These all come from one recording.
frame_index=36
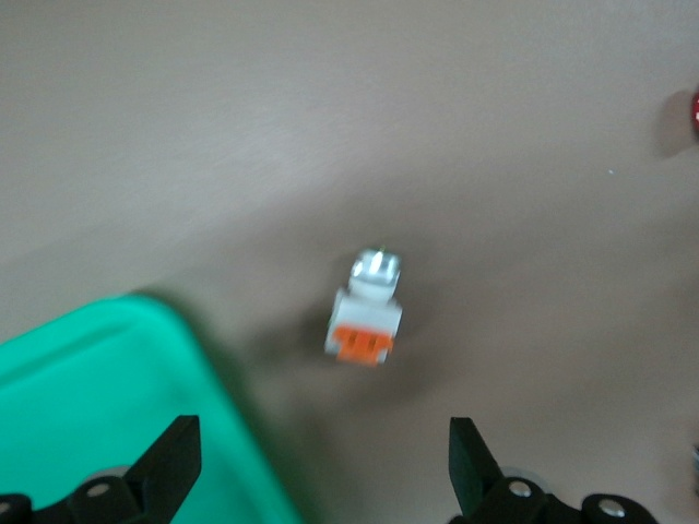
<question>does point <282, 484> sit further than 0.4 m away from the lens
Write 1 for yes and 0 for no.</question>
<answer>0</answer>
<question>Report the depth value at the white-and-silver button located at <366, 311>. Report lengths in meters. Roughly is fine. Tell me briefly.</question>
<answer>0.25 m from the camera.</answer>
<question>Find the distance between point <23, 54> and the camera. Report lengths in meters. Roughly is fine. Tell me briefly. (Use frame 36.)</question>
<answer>Roughly 0.23 m.</answer>
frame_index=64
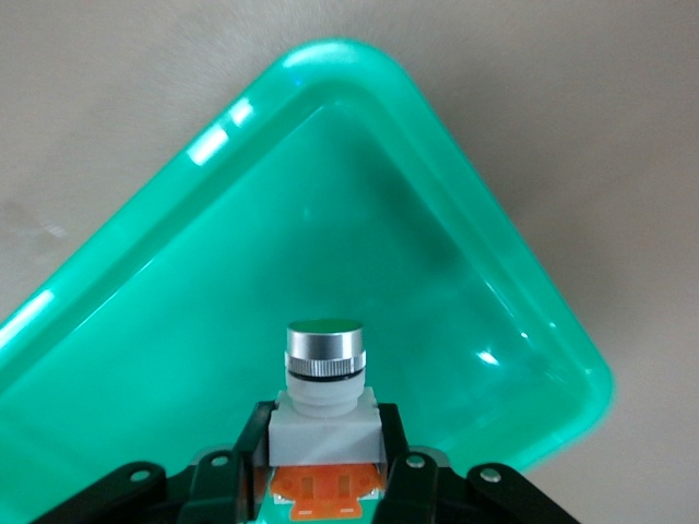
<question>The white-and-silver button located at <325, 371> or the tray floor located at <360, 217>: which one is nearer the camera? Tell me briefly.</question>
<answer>Closer: the white-and-silver button</answer>
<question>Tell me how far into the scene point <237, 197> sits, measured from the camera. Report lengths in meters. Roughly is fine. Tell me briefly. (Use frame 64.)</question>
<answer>Roughly 0.21 m from the viewpoint.</answer>
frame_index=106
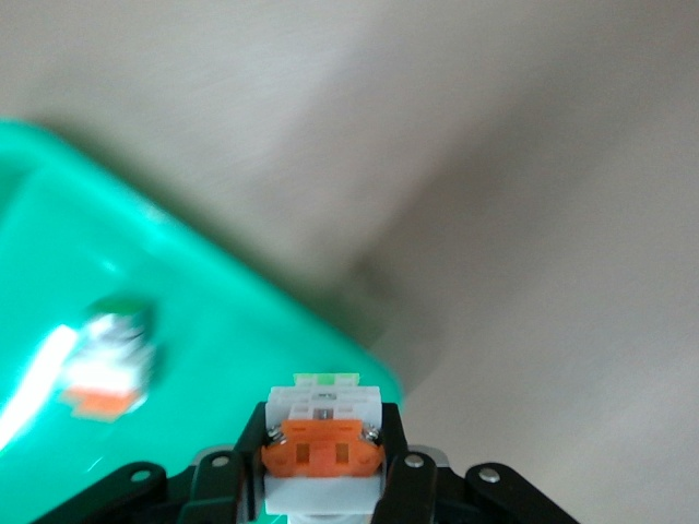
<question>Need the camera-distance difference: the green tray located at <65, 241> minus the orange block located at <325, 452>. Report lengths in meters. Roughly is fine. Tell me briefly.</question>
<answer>About 0.11 m further away.</answer>
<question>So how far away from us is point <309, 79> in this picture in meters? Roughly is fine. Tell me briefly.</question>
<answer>That's 0.20 m.</answer>
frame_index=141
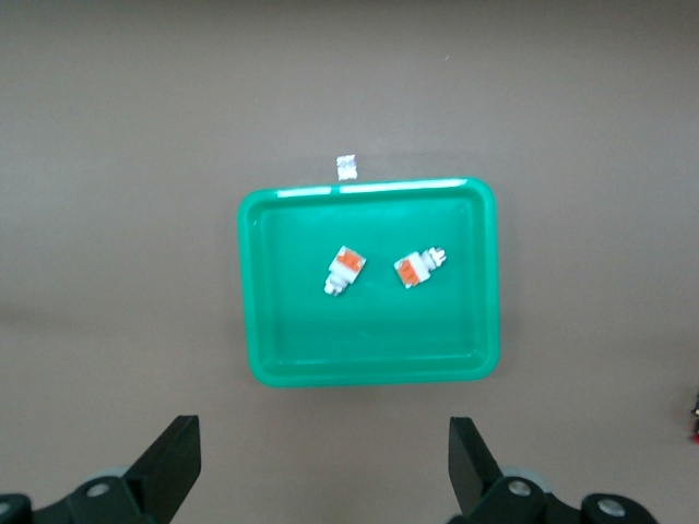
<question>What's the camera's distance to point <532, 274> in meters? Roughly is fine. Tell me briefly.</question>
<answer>0.56 m, roughly.</answer>
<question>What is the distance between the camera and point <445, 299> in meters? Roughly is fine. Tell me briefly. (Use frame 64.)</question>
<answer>About 0.24 m from the camera.</answer>
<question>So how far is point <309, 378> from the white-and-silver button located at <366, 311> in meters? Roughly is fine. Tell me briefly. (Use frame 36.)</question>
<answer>Estimated: 0.07 m.</answer>
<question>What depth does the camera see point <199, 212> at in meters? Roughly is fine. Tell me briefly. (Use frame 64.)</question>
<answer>Close to 0.21 m.</answer>
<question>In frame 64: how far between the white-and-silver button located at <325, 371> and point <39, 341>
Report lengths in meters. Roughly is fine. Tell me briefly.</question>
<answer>It comes to 0.17 m.</answer>
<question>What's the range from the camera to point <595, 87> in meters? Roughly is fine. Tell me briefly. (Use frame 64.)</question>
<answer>I'd estimate 0.20 m.</answer>
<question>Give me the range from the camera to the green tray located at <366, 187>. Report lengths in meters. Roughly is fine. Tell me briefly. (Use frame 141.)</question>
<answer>0.54 m.</answer>
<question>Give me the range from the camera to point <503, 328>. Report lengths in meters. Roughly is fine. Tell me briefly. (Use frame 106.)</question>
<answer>About 0.26 m from the camera.</answer>
